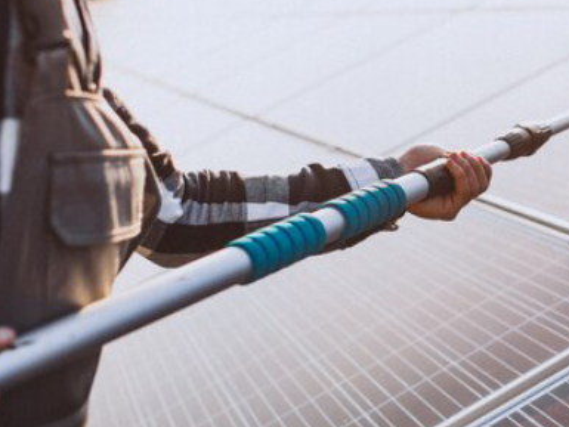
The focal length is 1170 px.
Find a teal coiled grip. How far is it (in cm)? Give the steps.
Location: (283, 244)
Edges: (249, 257), (324, 228)
Size in pixels = sqrt((324 - 249)^2 + (257 - 228)^2) = 80 px
True size: about 13.9 cm
Depth = focal length * true size / size in pixels = 1170 * 13.9 / 80 = 203.3 cm
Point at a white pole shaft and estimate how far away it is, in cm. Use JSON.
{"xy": [238, 263], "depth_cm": 194.3}
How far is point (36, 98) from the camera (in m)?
1.762
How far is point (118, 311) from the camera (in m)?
1.832
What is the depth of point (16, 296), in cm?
178.7
